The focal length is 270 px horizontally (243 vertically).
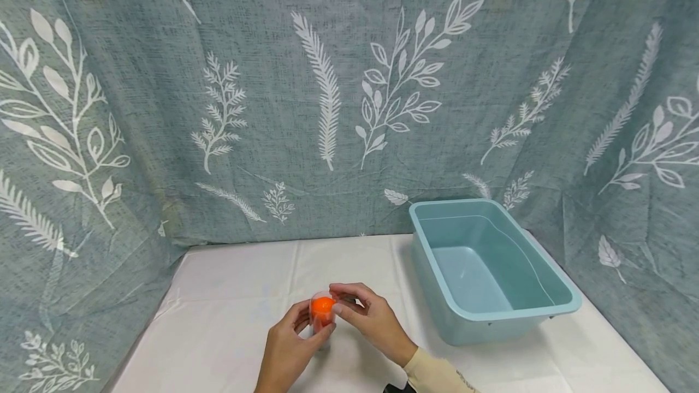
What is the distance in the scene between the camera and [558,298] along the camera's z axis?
1.595ft

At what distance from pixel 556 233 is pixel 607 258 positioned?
0.476ft

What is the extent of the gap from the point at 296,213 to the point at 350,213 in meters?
0.14

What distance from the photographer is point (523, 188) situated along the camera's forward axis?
0.74 metres

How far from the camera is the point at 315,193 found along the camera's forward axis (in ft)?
2.13

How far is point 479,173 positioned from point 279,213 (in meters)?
0.52

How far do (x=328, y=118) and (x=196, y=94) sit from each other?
0.781 feet

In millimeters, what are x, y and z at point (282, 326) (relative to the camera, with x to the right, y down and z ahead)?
(-122, 224, 417)

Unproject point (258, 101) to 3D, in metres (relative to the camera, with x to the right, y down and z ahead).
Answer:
(-0.191, -0.194, 0.501)

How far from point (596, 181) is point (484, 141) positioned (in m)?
0.27

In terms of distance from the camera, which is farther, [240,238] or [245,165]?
[240,238]

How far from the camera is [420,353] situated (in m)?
0.40

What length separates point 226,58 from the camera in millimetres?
453

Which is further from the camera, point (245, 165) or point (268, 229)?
point (268, 229)

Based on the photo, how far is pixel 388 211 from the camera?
0.74m

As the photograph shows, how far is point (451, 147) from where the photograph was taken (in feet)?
2.03

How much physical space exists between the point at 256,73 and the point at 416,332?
635mm

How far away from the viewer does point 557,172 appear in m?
0.69

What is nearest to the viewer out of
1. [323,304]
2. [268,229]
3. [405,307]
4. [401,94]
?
[323,304]

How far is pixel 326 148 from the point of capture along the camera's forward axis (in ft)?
1.88

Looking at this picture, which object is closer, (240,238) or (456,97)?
(456,97)

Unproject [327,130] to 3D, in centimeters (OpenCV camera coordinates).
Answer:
(-7.0, -14.6, 54.7)

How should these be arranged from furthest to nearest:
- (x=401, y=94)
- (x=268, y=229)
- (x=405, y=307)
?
(x=268, y=229) → (x=405, y=307) → (x=401, y=94)
